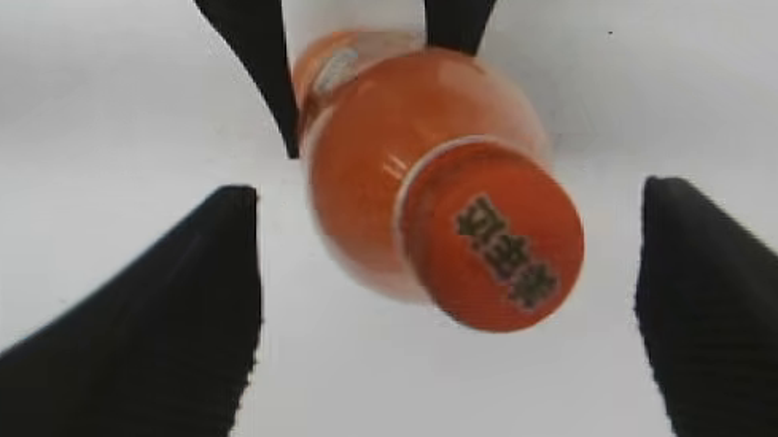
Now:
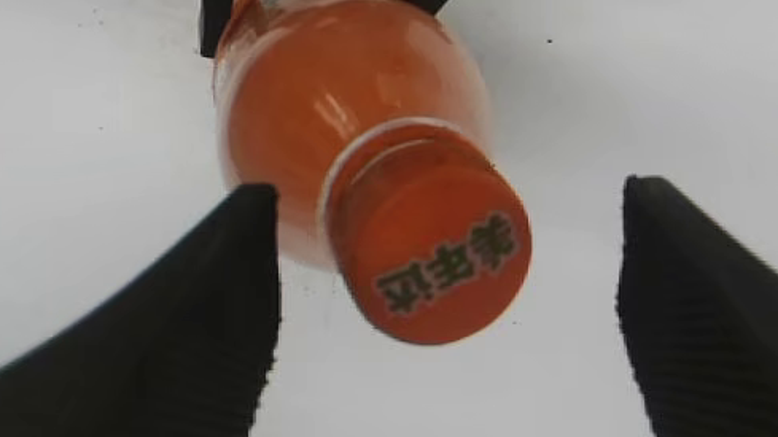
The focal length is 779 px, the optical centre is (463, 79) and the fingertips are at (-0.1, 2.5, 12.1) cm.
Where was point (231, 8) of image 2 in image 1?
[296, 108]
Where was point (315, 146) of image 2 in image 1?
[378, 192]
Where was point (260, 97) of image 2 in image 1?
[326, 169]
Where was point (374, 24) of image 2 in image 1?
[404, 75]
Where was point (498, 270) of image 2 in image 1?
[552, 255]
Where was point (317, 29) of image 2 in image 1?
[359, 96]
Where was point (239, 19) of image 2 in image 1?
[305, 114]
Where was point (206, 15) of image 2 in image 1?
[278, 122]
